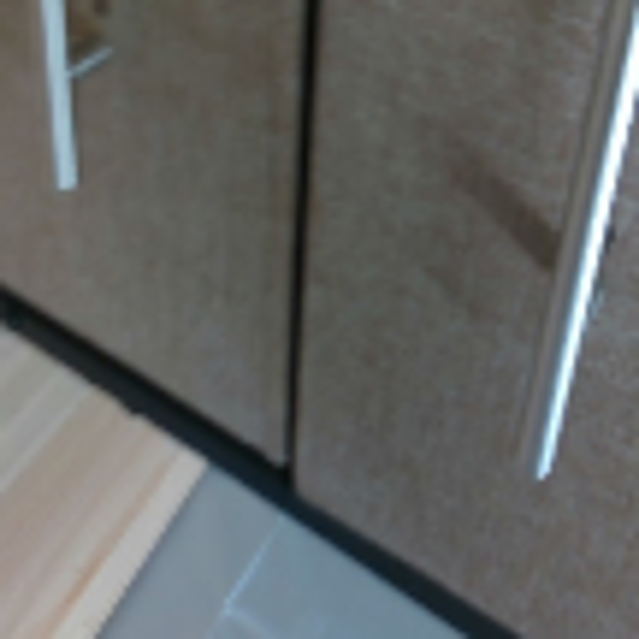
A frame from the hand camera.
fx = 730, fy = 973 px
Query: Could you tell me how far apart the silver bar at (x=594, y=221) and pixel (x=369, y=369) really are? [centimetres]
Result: 11.0 cm
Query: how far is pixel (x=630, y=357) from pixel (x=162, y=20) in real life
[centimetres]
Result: 19.8 cm
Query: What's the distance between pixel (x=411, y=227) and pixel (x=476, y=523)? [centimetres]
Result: 9.8 cm
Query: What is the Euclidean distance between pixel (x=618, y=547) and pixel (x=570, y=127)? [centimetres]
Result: 11.9 cm
